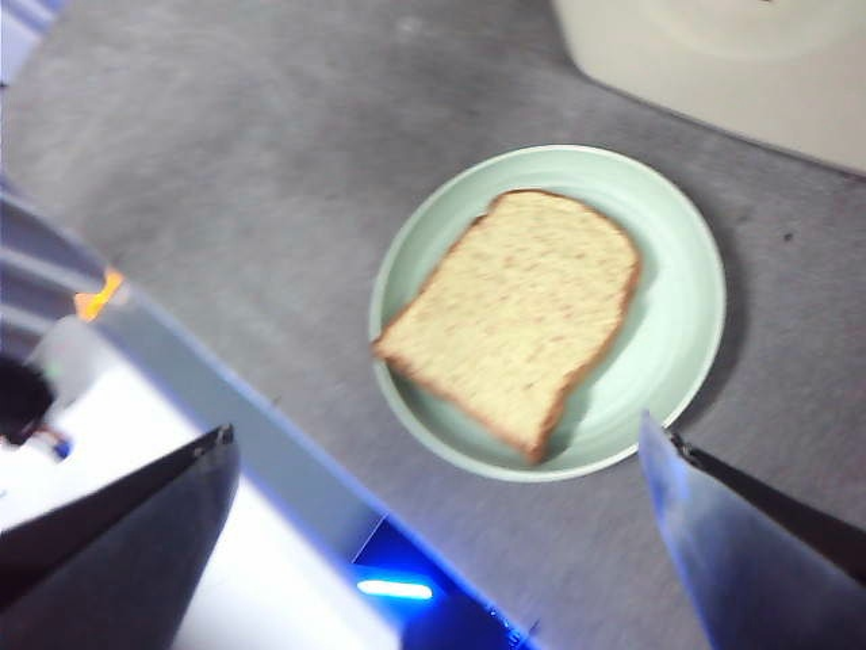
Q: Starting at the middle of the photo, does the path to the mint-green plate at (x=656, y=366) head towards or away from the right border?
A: towards
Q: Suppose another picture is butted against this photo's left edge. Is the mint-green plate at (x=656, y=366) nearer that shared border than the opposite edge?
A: no
